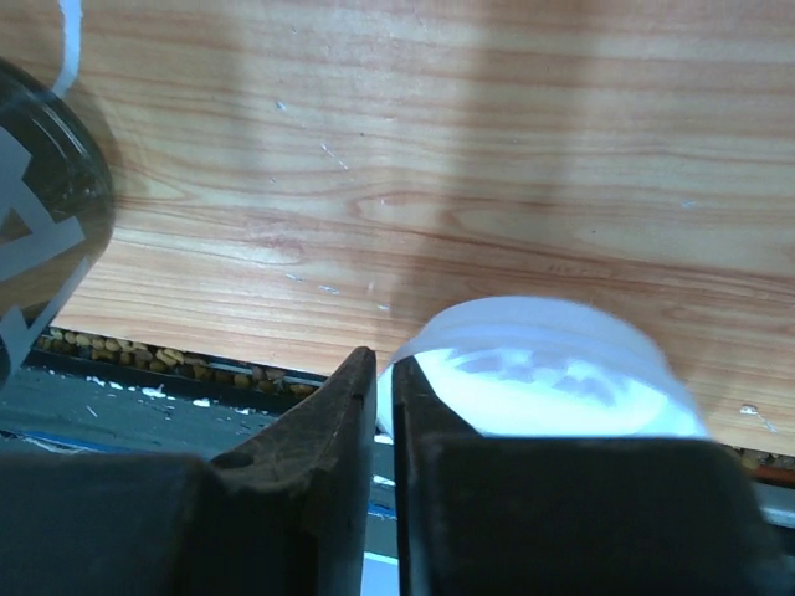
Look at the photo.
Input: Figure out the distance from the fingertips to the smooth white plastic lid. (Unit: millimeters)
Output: 46
